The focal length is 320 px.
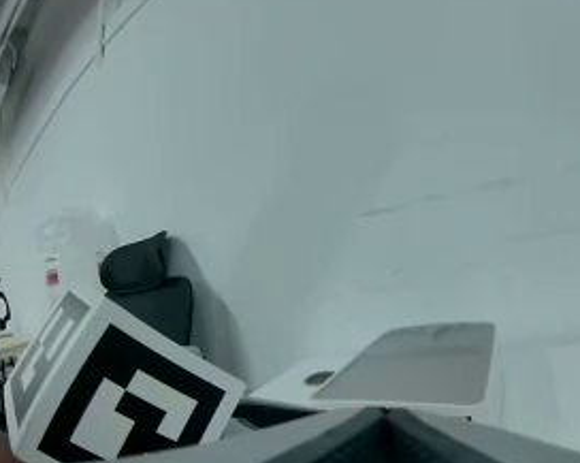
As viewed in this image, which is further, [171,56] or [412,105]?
[171,56]

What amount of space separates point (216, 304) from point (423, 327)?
64.4 centimetres

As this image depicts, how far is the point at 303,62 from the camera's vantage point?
746 mm

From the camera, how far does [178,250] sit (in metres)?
1.06

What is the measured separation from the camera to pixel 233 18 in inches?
35.40

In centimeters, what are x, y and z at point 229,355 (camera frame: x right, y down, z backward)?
(-18.9, 35.9, -94.2)

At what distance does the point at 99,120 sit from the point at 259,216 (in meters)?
1.11

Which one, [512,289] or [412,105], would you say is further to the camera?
[412,105]

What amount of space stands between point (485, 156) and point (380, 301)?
14.16 inches

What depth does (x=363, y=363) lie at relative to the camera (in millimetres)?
405

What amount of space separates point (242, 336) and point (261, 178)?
433 mm

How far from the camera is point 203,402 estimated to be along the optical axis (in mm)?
124

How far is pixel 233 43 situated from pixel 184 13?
34.8cm

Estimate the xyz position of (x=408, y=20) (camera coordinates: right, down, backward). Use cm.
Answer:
(22.5, -45.6, -58.6)

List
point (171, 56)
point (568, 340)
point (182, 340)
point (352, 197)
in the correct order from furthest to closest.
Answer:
point (171, 56) → point (182, 340) → point (352, 197) → point (568, 340)

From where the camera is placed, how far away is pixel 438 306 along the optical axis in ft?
1.85

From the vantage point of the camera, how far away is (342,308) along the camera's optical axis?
27.52 inches

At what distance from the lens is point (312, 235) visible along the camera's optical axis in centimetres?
74.0

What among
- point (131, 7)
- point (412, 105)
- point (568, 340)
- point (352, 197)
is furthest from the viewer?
point (131, 7)

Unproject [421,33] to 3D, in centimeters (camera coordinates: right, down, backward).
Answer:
(24.7, -41.9, -57.1)

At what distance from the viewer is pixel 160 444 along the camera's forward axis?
0.11m

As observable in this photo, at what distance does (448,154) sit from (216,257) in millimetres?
676

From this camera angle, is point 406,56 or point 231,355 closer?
point 406,56
